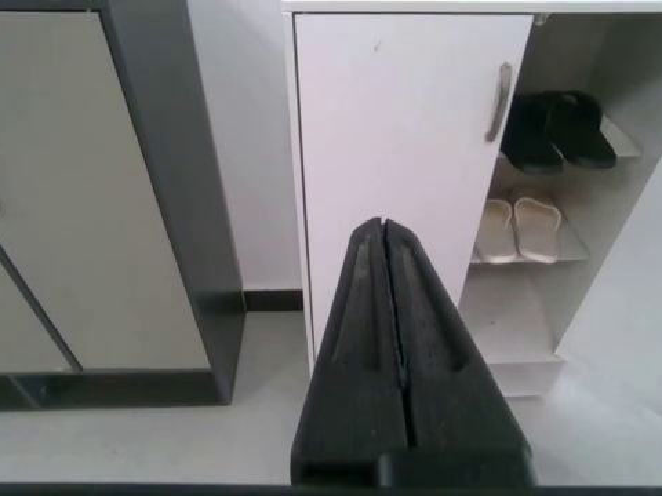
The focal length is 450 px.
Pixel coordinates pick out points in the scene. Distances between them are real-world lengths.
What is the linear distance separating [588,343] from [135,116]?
79.4 cm

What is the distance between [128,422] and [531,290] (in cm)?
88.0

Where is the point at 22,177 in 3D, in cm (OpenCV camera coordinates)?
(-38.1, -8.8, 56.2)

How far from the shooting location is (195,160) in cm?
72.5

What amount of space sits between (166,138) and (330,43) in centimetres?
26.2

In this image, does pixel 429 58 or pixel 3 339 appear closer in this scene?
pixel 429 58

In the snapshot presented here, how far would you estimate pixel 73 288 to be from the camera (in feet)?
2.261

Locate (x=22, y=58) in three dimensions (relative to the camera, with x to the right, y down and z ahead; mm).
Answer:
(-320, -197, 473)

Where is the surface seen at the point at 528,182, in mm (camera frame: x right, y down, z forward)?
(389, -128, 864)

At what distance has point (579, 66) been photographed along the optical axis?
2.410ft

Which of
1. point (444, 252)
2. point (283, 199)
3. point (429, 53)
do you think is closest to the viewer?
point (429, 53)

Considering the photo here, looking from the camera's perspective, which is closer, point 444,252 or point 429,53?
point 429,53

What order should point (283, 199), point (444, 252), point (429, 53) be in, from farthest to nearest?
point (283, 199) > point (444, 252) > point (429, 53)

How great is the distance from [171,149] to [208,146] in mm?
182

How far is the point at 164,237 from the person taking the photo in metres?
0.629

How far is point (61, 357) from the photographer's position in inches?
31.37

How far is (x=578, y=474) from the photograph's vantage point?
32.20 inches

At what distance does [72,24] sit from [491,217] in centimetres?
66.7

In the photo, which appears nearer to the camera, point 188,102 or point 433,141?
point 433,141

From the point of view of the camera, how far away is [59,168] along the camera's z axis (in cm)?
55.6

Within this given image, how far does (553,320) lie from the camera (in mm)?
848

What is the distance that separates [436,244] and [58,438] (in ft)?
2.675

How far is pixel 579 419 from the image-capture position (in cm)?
89.0
